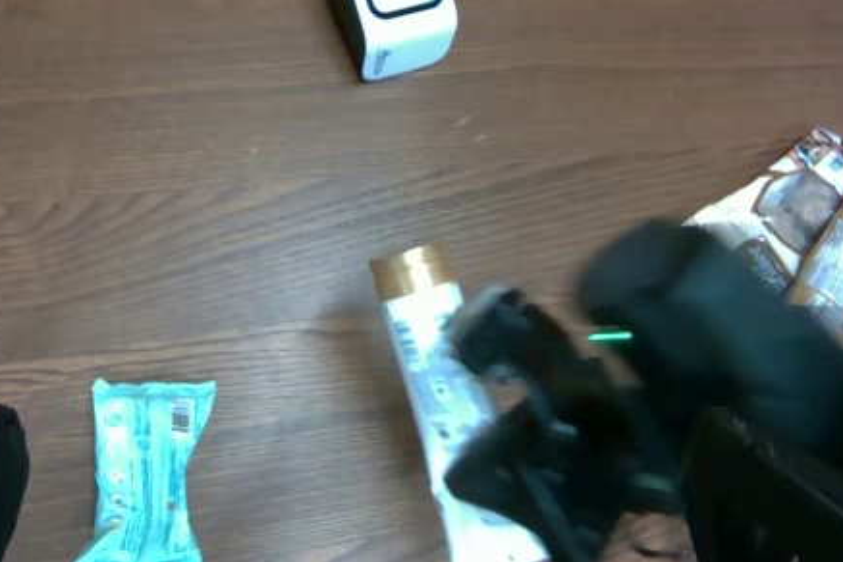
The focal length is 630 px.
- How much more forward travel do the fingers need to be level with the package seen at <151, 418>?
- 26.2 centimeters
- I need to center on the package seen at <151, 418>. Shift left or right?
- left
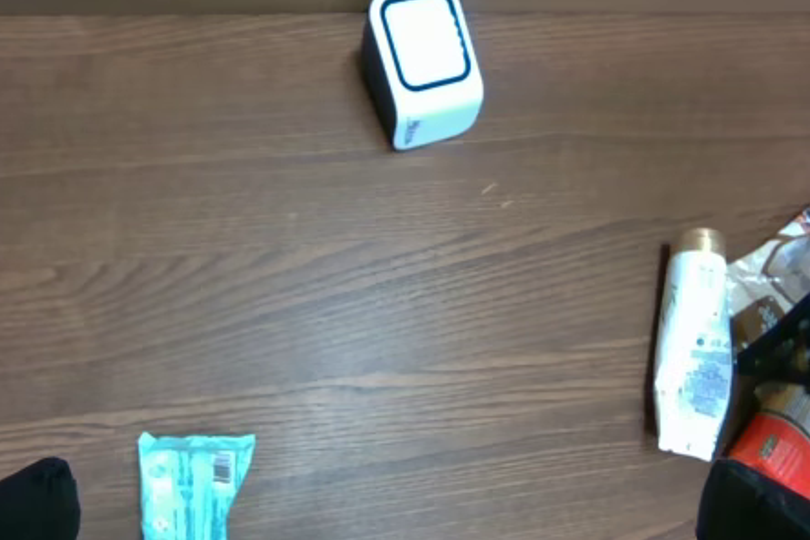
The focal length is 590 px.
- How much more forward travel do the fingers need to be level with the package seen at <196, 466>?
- 26.3 centimeters
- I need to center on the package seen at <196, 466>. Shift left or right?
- left
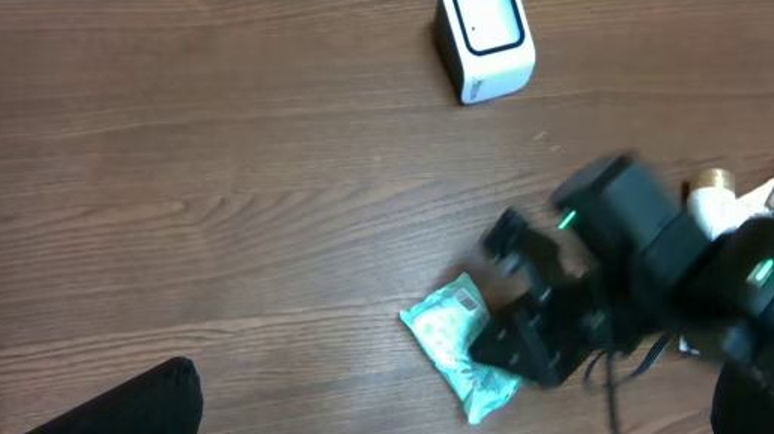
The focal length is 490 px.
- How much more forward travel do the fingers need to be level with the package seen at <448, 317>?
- 31.4 centimeters
